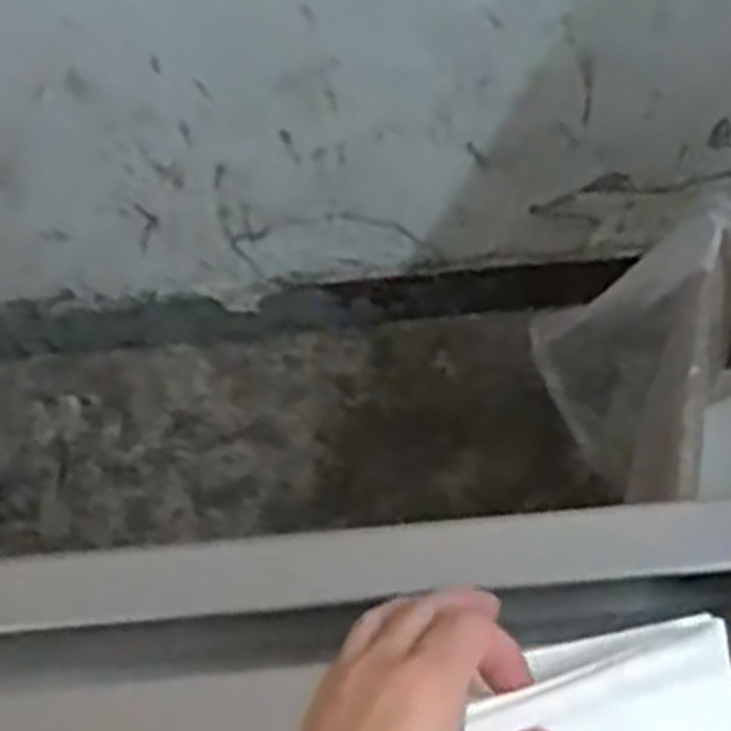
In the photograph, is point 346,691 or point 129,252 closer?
point 346,691

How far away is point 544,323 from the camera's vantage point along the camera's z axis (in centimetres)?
112.5

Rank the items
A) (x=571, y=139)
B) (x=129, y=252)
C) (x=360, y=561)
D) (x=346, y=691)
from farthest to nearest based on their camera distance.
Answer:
(x=129, y=252) > (x=571, y=139) > (x=360, y=561) > (x=346, y=691)

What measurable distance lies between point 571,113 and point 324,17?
1.101 ft

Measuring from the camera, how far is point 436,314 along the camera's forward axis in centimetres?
166.9

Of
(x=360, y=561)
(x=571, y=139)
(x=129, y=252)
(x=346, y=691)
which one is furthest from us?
(x=129, y=252)

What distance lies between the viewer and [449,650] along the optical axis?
41.3 centimetres

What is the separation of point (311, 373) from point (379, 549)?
1199 millimetres

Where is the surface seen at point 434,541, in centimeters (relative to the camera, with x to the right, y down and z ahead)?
(3.4, 8.2, 52.7)

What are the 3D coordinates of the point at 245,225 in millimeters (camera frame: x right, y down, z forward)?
(-158, -191, 1491)

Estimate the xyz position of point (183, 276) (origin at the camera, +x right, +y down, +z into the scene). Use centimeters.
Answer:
(-25.6, -13.1, 160.2)

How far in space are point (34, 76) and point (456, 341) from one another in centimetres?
72.6

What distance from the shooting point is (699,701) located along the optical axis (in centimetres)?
44.2

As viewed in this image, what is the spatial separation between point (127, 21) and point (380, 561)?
2.832 feet

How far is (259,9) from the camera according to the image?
1.18m

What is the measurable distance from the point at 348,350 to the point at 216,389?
21.2 cm

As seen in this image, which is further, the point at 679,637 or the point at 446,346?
the point at 446,346

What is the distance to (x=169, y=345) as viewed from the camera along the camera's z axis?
5.601ft

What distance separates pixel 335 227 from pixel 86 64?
399 mm

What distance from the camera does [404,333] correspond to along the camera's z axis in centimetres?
168.8

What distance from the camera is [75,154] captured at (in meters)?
1.37

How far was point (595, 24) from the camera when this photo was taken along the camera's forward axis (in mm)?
1195

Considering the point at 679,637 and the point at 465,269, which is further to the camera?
the point at 465,269
